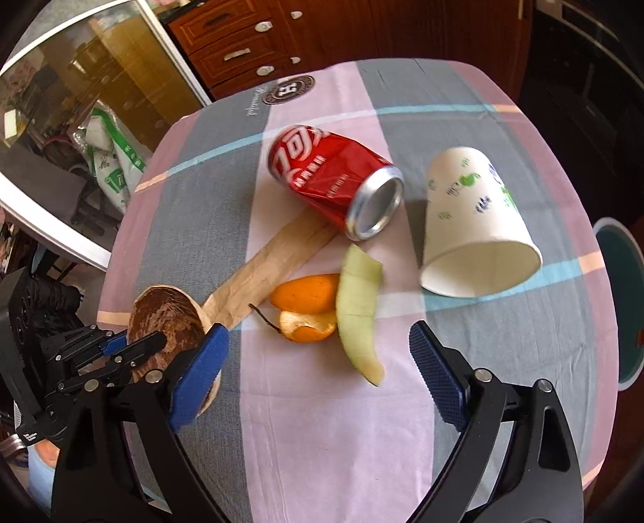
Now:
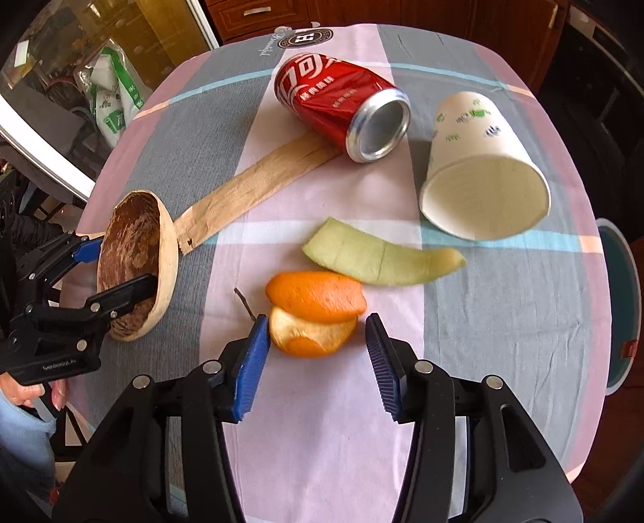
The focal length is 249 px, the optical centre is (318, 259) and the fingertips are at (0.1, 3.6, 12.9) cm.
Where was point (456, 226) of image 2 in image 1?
[456, 289]
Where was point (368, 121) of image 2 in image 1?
[365, 204]
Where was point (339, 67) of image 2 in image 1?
[328, 142]
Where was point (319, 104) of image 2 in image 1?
[314, 191]
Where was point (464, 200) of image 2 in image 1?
[462, 267]
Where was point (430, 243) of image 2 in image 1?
[433, 309]
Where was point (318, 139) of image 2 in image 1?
[318, 215]
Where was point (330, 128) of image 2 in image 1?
[328, 213]
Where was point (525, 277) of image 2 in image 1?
[525, 319]
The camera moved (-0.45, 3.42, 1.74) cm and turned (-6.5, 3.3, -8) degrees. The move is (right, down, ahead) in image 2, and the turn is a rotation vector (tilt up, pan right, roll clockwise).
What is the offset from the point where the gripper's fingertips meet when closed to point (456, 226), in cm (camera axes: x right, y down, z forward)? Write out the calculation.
Same point in image 1: (456, 289)
Lens distortion: too large to triangulate
Depth by eye ≈ 13.1 cm
Right of the camera ≈ 8.2 cm
Down from the camera ≈ -2.0 cm
From the fingertips = (right, down, depth) − fingertips = (8.2, -2.0, 13.1) − (0.1, 3.6, 12.9) = (8.1, -5.6, 0.2) cm
Between the fingers? no
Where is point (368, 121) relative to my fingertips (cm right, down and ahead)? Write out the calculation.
Same point in image 1: (365, 204)
Lens distortion: too large to triangulate
Depth by eye ≈ 11.8 cm
Right of the camera ≈ 2.7 cm
Down from the camera ≈ -7.5 cm
From the fingertips = (right, down, depth) − fingertips = (2.7, -7.5, 11.8) − (0.1, 3.6, 12.9) = (2.6, -11.1, -1.1) cm
Between the fingers? no
